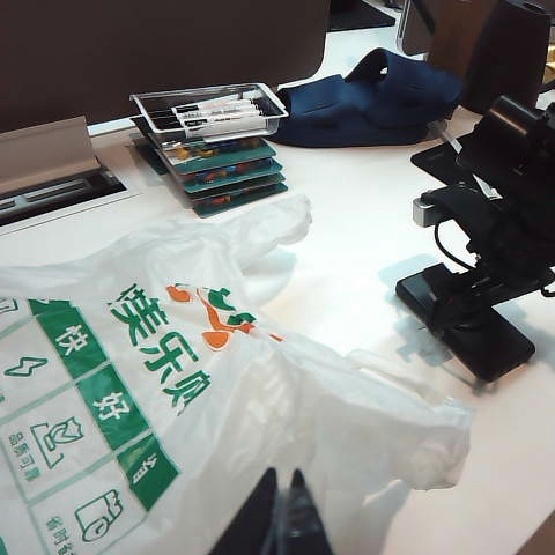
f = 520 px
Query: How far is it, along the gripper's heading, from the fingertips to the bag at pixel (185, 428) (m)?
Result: 0.128 m
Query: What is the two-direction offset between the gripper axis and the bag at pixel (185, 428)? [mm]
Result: 66 mm left, then 113 mm down
